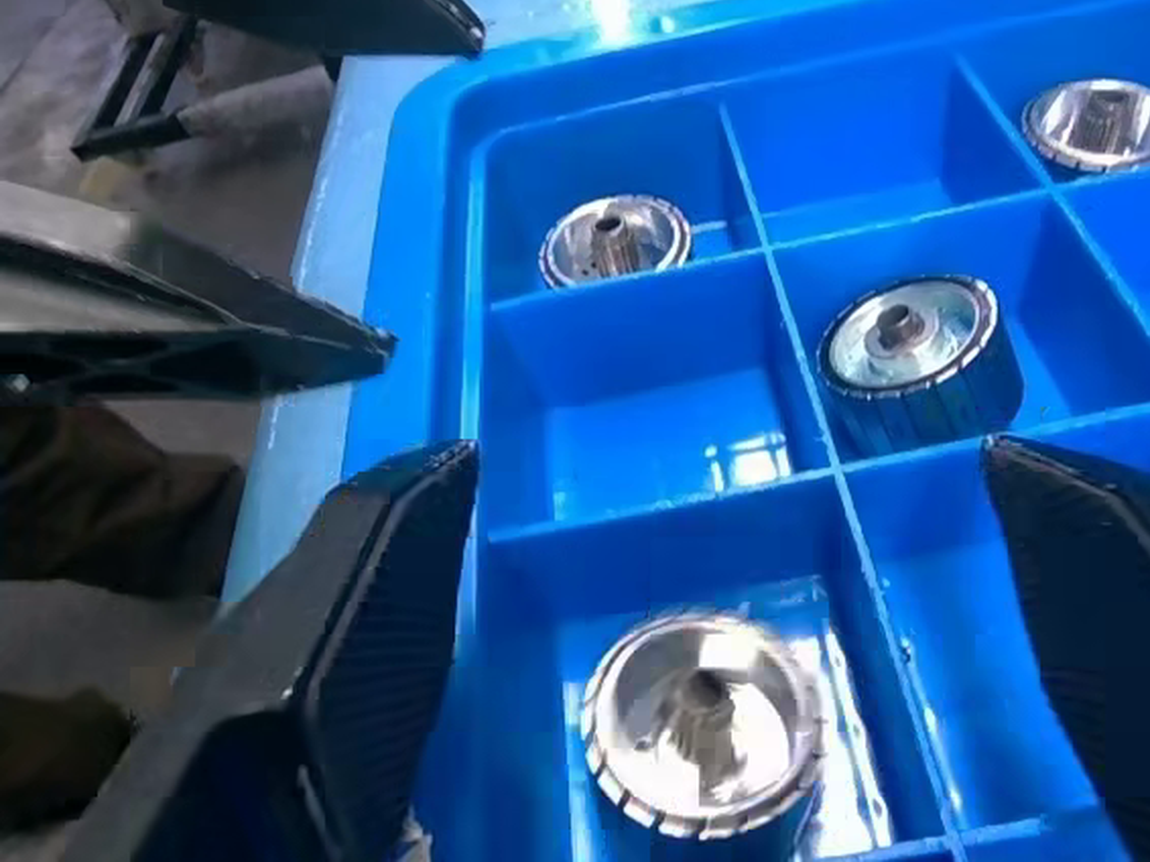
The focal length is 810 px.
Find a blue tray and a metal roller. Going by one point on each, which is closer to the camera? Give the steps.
Blue tray: pixel (539, 373), depth: about 16.9 cm
Metal roller: pixel (701, 710), depth: about 11.6 cm
Depths: 11.6 < 16.9
Answer: metal roller
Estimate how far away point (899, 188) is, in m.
0.203
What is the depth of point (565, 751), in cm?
13.5
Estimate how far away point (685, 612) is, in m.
0.122
